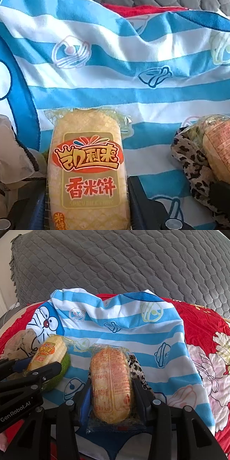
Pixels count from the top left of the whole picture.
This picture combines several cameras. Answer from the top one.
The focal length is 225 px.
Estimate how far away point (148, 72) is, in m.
0.194
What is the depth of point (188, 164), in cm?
14.1
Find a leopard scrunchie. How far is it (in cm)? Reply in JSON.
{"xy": [188, 165], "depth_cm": 14.0}
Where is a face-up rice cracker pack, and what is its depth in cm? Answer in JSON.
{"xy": [88, 176], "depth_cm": 10.6}
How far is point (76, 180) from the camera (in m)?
0.105
